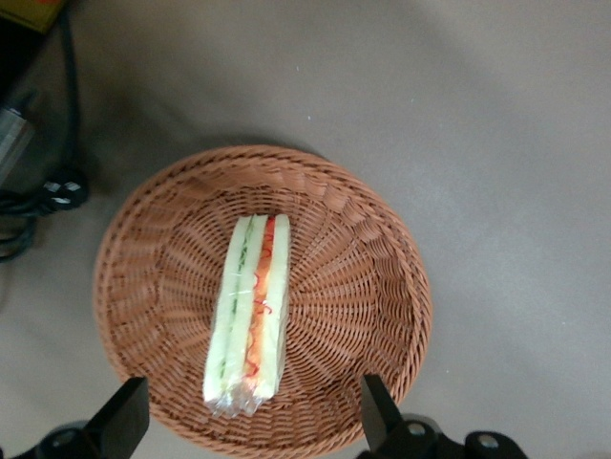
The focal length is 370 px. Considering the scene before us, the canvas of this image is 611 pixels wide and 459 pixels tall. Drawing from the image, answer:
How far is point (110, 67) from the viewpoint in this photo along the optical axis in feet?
1.093

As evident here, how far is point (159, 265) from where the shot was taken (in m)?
0.348

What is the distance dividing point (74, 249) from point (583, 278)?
499 mm

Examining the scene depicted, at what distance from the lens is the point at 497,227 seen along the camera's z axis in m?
0.345

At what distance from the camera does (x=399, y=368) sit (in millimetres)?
327

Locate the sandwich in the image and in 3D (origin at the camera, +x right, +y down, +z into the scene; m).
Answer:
[248,316], at (-0.044, 0.061, 0.276)

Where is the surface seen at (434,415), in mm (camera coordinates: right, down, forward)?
(133, 190, 387)

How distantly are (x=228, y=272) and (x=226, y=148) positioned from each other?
97mm

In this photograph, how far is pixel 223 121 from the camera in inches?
13.33

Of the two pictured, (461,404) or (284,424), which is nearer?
(284,424)

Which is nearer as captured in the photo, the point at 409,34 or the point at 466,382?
the point at 409,34

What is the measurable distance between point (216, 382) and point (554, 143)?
344 millimetres

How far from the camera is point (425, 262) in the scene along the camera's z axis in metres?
0.355

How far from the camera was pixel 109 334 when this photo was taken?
12.73 inches

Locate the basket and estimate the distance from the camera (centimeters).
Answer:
[373, 286], 35.4 centimeters

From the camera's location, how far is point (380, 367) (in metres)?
0.344

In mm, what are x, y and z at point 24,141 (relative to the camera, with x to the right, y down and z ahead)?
(-255, -84, 331)

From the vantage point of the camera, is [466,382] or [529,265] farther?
[466,382]

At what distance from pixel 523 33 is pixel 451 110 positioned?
83mm
